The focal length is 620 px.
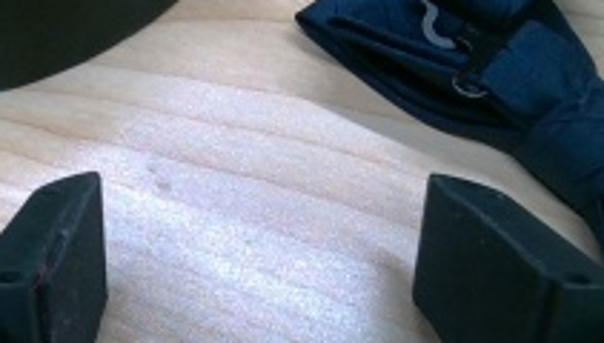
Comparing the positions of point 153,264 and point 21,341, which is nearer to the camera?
point 21,341

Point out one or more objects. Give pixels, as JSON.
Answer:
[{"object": "dark navy bow tie", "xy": [522, 41]}, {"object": "unlabelled navy bow tie", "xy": [593, 101]}]

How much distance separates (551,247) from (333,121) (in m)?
0.061

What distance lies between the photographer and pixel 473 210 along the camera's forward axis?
8.4cm

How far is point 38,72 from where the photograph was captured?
0.403 ft

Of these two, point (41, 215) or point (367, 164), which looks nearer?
point (41, 215)

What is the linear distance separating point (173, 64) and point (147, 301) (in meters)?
0.054

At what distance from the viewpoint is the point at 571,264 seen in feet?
0.237

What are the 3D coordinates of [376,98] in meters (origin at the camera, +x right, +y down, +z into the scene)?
(0.015, -0.015, 0.133)

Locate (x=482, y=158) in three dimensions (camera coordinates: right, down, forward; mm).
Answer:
(34, -2, 128)

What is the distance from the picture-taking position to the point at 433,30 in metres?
0.124

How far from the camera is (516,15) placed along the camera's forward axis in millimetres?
121

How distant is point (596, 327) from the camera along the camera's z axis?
69 millimetres

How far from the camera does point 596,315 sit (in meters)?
0.069

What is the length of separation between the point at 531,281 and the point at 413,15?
0.068 metres

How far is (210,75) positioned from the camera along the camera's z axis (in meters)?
0.131

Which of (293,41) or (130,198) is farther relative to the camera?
(293,41)
